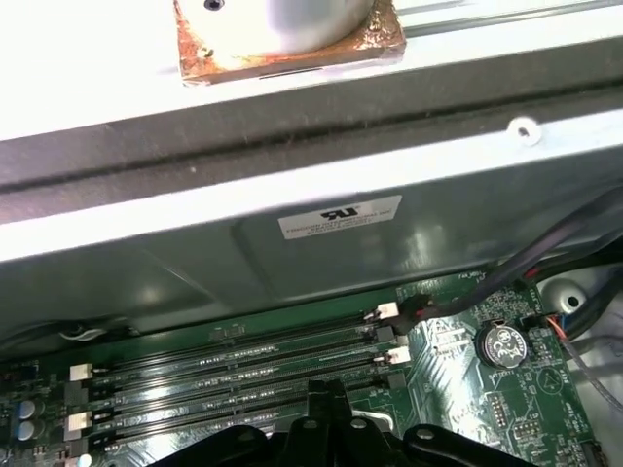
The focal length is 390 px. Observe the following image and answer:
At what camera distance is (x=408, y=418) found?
0.589ft

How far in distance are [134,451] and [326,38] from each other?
264 millimetres

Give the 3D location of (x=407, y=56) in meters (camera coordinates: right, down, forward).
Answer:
(0.067, -0.128, 0.269)

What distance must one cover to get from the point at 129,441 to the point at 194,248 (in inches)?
5.10

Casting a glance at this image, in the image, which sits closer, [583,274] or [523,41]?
[583,274]

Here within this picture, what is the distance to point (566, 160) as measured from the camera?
2.33 inches

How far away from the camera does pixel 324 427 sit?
0.103 metres

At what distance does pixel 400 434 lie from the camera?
0.580ft

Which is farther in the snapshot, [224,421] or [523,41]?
[523,41]

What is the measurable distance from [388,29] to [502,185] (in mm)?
212

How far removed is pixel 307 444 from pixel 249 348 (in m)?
0.100

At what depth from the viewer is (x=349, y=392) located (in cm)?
18.2

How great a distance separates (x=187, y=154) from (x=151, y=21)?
28.5 cm

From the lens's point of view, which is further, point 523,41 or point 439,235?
point 523,41

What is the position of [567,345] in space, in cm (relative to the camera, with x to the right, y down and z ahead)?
(11.4, 4.8, 17.1)

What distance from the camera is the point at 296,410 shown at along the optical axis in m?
0.180

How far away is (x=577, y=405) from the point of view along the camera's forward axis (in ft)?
0.596

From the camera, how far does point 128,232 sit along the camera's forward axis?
53mm

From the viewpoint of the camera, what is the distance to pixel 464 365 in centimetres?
18.7

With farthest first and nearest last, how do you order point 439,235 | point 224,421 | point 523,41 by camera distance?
point 523,41 > point 224,421 > point 439,235

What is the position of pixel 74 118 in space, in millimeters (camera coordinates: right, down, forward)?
(-159, -80, 254)

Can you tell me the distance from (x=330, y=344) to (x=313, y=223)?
108 millimetres

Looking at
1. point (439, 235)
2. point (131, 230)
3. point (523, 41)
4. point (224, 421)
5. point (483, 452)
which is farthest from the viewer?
point (523, 41)
